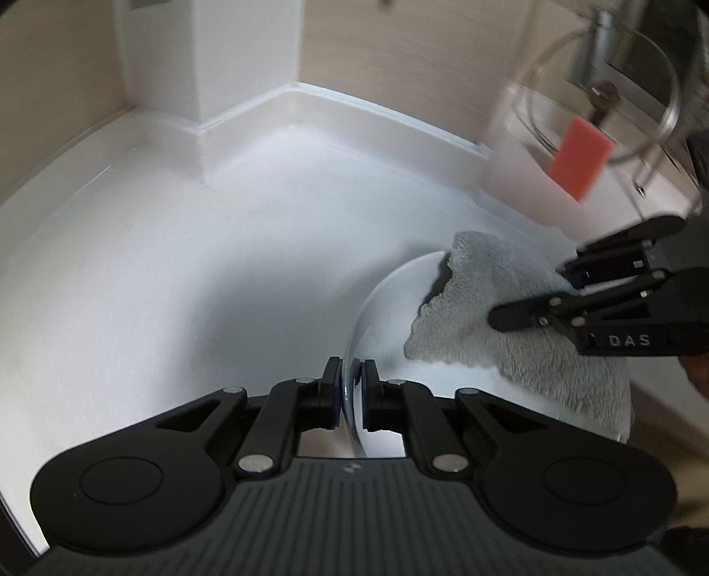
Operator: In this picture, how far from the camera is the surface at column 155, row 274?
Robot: 22.6 centimeters
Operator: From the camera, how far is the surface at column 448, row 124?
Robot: 29.4 centimeters
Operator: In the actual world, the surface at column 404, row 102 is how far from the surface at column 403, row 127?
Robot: 2.8 centimeters
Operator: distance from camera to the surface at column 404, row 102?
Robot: 30.0 centimeters
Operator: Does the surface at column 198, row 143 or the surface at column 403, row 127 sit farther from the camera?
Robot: the surface at column 403, row 127
